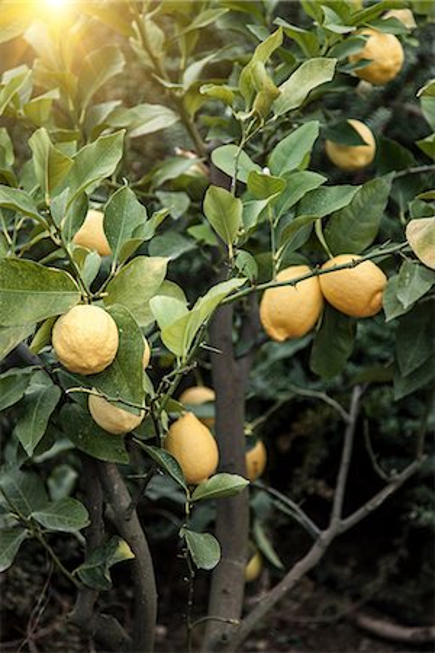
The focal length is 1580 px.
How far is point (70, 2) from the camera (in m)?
1.722
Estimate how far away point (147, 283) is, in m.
1.411
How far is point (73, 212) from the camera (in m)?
1.429
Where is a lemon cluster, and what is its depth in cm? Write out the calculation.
Pixel: (313, 290)
Edge pixels: (260, 317), (384, 274)
Span in the image = √((384 − 260)² + (317 − 274)²) = 131 px
Physical span ≈ 13.5 cm
Distance = focal length × physical span / span in the image = 1580 × 13.5 / 131 = 162.8 cm
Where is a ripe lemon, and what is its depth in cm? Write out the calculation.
Pixel: (292, 305)
Edge pixels: (273, 338), (309, 269)
Span in the image = √((309 − 273)² + (338 − 269)²) = 78 px
Physical span ≈ 8.1 cm
Distance = focal length × physical span / span in the image = 1580 × 8.1 / 78 = 164.1 cm
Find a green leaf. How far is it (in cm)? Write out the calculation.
Pixel: (358, 218)
Edge pixels: (332, 253), (390, 174)
Span in the image = √((390 − 332)² + (253 − 174)²) = 98 px
Physical span ≈ 10.1 cm
Distance = focal length × physical span / span in the image = 1580 × 10.1 / 98 = 162.8 cm
